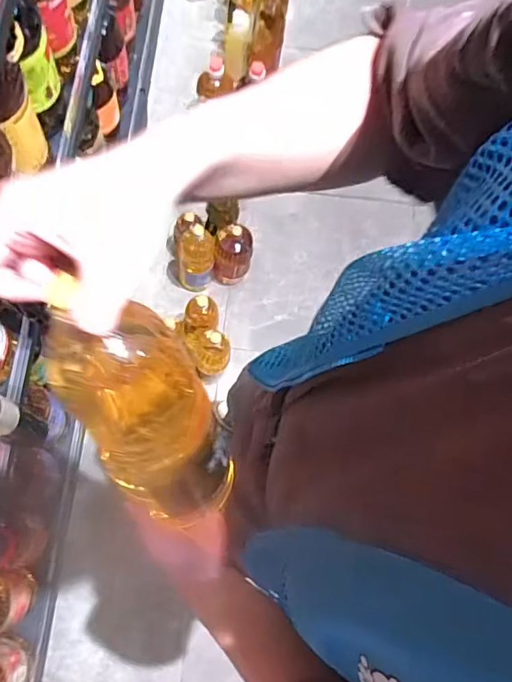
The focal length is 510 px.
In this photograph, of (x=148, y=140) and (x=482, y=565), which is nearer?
(x=482, y=565)

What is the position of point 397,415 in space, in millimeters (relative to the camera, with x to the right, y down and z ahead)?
(79, 48, 310)

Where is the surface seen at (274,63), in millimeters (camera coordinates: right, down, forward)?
(25, -906, 1922)

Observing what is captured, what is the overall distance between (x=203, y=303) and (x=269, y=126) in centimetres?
108.2

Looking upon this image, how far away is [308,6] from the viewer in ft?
6.94

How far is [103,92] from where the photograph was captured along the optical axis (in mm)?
1501

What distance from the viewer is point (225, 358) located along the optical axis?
1.48 m

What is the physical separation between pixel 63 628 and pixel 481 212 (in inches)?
58.93

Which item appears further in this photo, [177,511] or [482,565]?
[177,511]

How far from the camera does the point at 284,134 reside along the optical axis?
1.243 ft

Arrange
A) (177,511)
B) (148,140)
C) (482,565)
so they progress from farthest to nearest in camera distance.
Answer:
(177,511) → (148,140) → (482,565)

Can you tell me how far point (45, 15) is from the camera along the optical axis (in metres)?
1.10

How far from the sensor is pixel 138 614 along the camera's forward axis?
1324 mm

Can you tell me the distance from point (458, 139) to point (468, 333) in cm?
11.0

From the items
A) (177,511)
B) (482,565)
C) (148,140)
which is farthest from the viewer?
(177,511)

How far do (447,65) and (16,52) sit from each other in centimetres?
94.6

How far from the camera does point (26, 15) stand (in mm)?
1037

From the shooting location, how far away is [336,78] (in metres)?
0.40

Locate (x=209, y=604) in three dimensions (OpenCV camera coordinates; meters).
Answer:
(-0.049, 0.265, 0.466)

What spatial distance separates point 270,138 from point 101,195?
0.416ft

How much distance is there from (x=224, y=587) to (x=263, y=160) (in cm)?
38.5

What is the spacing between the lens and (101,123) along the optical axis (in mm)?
1526
